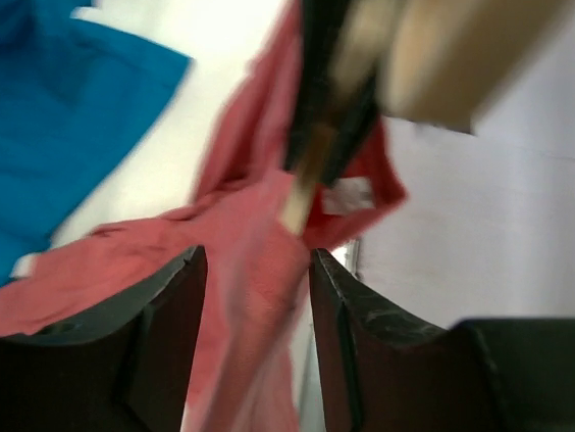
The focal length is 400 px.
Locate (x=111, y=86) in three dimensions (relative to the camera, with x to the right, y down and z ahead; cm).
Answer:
(-23.3, -17.2, 51.6)

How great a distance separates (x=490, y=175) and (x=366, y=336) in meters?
0.52

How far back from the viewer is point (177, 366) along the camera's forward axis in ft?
0.37

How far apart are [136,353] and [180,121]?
0.47 metres

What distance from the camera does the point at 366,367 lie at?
0.210 feet

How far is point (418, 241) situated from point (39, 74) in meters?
0.54

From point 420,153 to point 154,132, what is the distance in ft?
1.13

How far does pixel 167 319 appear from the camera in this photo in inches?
4.07

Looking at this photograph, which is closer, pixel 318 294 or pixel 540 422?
pixel 540 422

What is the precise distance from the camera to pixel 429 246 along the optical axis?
19.32 inches

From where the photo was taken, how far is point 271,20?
1.831ft

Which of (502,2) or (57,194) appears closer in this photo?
(502,2)

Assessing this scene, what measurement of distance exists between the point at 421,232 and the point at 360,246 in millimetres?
77

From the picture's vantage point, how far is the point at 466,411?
0.128 ft

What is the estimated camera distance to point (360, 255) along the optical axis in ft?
1.60

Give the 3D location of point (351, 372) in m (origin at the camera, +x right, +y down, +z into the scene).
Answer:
(0.012, 0.029, 0.076)

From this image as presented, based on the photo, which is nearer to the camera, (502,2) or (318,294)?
(502,2)

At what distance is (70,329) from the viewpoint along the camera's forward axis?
74 mm

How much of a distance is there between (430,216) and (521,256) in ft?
0.39

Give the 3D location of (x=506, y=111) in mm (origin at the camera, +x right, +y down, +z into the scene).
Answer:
(293, -140, 543)

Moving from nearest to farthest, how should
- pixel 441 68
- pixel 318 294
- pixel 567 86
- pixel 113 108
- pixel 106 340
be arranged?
pixel 106 340 < pixel 441 68 < pixel 318 294 < pixel 113 108 < pixel 567 86

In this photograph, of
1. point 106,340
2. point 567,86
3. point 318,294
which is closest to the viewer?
point 106,340

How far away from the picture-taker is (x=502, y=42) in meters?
0.08
